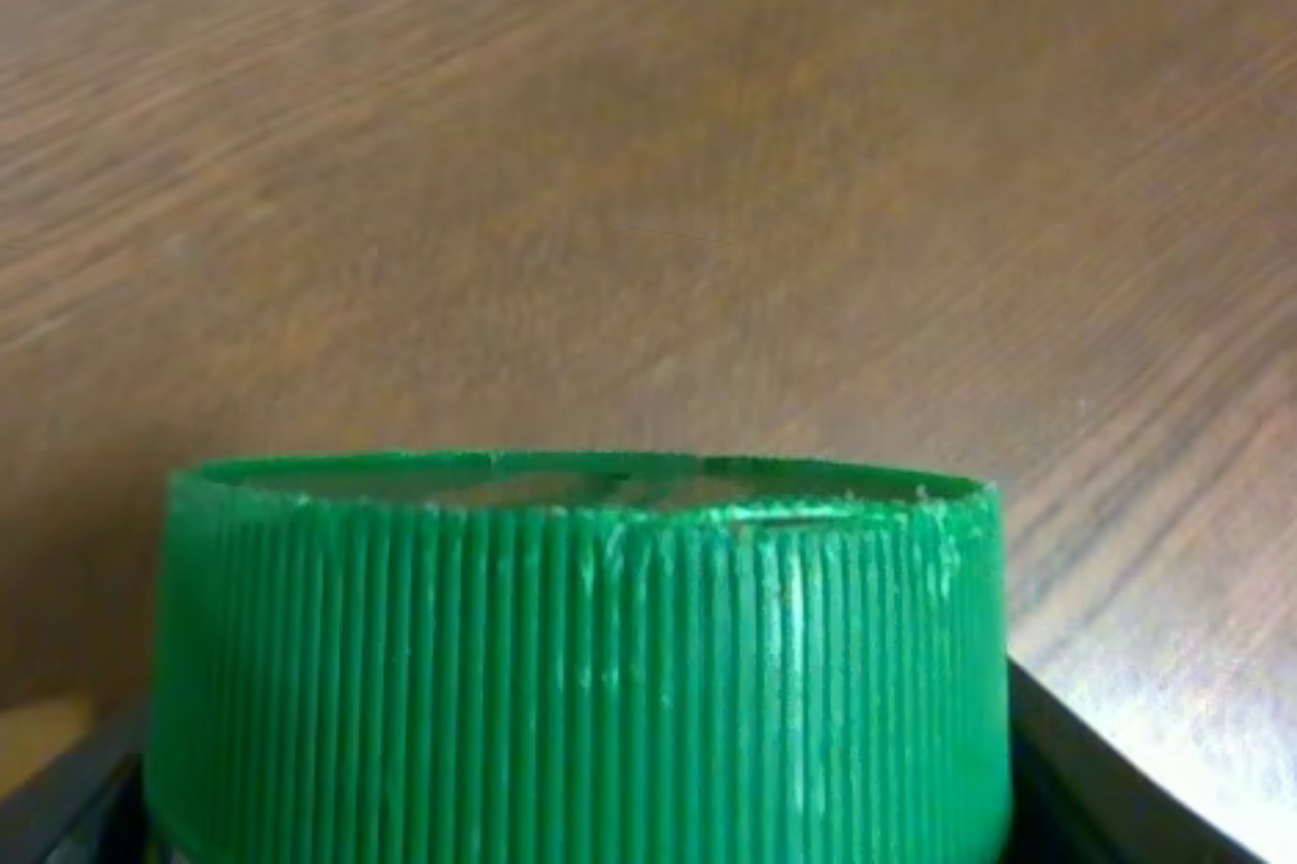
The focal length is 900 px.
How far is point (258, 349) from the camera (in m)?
0.181
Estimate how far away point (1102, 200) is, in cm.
23.4
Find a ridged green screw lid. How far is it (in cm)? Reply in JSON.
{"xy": [520, 658], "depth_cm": 5.4}
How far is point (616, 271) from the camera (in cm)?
20.2
